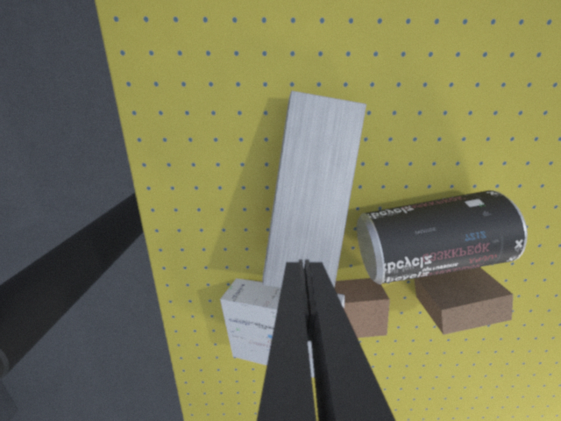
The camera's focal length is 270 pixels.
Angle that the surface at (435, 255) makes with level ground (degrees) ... 6
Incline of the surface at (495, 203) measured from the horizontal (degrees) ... 67
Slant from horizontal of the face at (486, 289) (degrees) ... 90
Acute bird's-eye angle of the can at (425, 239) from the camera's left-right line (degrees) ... 11
